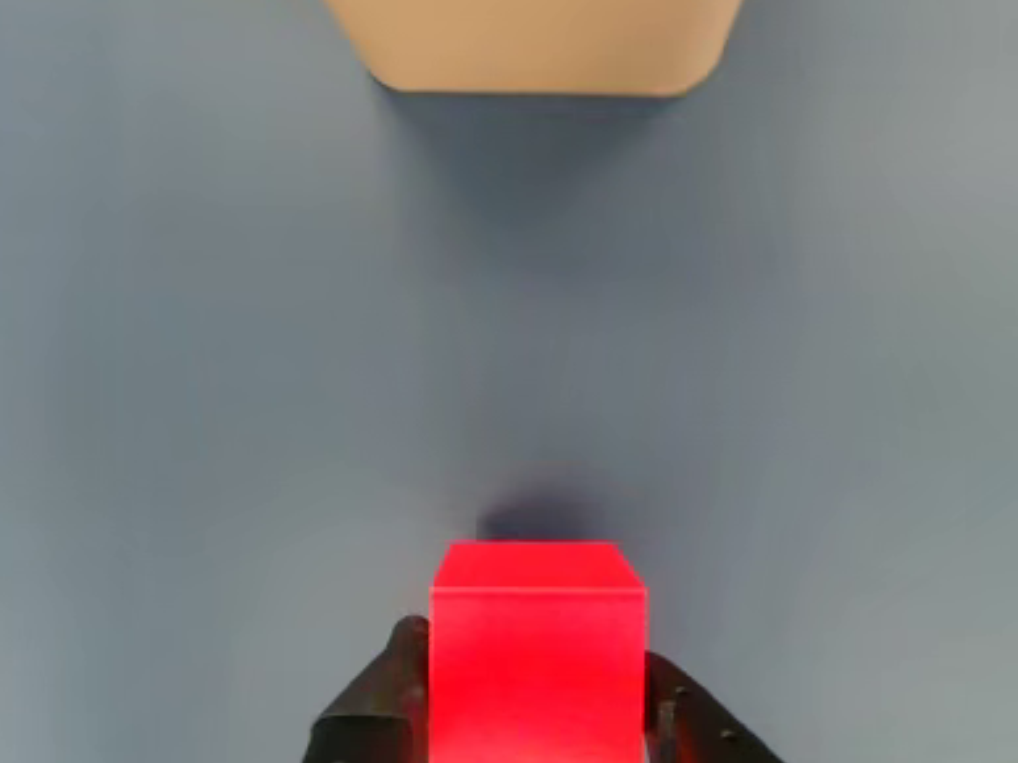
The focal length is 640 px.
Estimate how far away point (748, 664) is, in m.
0.16
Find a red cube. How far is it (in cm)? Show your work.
Location: (537, 622)
Edges: (430, 670), (643, 670)
Size in pixels = 643 - 430 = 213 px
Physical size ~ 3.8 cm
Distance from the camera = focal length * physical size / size in pixels = 640 * 3.8 / 213 = 11.4 cm
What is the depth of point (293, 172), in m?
0.16
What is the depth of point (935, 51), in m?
0.15
